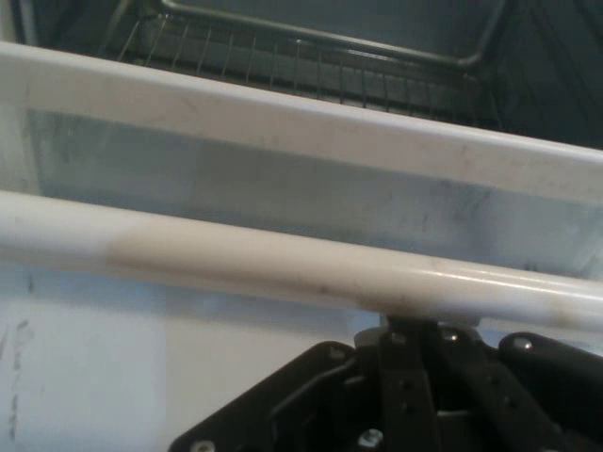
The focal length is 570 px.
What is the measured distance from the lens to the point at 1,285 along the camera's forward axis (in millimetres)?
403

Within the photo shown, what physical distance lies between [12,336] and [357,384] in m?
0.32

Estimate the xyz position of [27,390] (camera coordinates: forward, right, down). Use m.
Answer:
(0.357, -0.170, 0.103)

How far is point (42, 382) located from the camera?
14.23 inches

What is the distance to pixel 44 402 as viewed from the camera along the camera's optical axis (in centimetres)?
35.4

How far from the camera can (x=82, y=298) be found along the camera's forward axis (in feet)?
1.34

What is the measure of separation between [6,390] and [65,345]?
4.3 centimetres

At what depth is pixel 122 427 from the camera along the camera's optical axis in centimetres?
35.4

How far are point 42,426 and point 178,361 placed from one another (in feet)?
0.29

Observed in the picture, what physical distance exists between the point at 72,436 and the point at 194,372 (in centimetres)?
8.2

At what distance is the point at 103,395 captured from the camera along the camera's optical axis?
0.36 meters

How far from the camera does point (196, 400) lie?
373 mm

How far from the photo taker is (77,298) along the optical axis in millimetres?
408

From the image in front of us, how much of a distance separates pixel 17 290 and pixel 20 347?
0.05 meters

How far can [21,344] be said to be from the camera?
14.79 inches

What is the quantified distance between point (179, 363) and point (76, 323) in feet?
0.25

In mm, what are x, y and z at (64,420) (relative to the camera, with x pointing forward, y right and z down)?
(350, -144, 119)

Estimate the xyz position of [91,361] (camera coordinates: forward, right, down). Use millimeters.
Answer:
(378, -138, 90)
